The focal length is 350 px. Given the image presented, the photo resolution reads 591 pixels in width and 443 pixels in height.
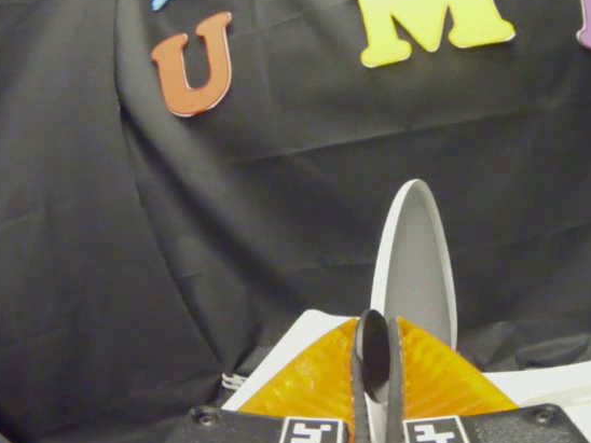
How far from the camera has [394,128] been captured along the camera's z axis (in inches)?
33.35

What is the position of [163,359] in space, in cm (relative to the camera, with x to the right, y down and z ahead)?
(-62.7, 70.2, 135.3)

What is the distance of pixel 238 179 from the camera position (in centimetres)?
109.8

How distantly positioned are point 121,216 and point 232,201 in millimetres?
465

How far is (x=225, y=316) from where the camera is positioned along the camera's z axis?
139.5 cm

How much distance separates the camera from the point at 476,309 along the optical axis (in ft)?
3.198

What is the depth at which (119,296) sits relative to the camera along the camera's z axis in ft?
3.980

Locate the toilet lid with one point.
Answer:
[414,259]

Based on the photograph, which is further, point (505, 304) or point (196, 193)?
point (196, 193)

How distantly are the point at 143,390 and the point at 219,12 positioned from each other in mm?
1734

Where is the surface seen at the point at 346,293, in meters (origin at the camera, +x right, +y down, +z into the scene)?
(0.159, 0.274, 1.118)

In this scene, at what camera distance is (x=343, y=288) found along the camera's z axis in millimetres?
1114

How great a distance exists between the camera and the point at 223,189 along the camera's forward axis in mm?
1134

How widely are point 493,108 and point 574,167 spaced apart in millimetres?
304

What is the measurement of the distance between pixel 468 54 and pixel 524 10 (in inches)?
8.83

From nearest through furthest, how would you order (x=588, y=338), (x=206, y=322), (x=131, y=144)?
(x=588, y=338) < (x=131, y=144) < (x=206, y=322)

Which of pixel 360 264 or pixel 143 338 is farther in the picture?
pixel 143 338

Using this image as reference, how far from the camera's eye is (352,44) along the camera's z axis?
793mm
